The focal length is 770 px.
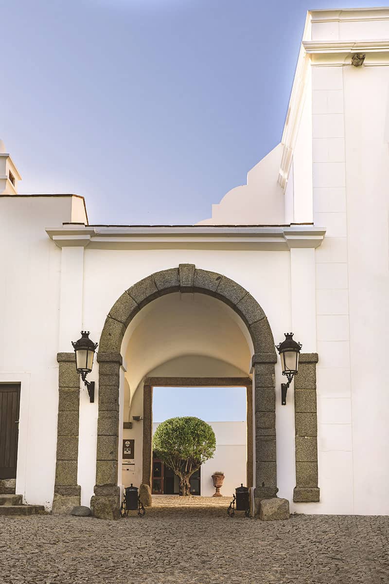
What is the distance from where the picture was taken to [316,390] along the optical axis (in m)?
9.66

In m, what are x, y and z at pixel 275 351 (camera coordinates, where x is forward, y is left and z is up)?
(9.84, -1.04, -0.76)

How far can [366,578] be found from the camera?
19.6ft

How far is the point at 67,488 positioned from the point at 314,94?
6203 mm

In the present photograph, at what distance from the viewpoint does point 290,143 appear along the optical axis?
13711mm

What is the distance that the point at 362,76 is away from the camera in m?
10.7

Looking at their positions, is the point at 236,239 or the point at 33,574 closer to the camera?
the point at 33,574

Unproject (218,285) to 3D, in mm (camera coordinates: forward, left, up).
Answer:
(10117, -318, 87)

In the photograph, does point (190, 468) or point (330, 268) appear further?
point (190, 468)

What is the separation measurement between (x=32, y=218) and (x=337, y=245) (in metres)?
4.18

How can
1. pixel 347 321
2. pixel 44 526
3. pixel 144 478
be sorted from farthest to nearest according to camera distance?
1. pixel 144 478
2. pixel 347 321
3. pixel 44 526

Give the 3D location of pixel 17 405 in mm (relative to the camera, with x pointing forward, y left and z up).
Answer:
(9992, 2303, -1479)

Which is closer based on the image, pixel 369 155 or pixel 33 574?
pixel 33 574

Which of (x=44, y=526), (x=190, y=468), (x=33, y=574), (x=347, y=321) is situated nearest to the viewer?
(x=33, y=574)

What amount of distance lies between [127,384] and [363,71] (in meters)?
7.07

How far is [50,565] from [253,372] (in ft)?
14.9

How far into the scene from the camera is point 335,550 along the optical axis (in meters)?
7.05

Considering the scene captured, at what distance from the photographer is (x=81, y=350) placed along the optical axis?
934 centimetres

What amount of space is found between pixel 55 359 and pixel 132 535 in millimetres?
2858

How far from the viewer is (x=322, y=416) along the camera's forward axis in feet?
31.5

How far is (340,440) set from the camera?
953 cm

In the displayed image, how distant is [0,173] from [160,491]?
11.9m

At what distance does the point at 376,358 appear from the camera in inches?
385
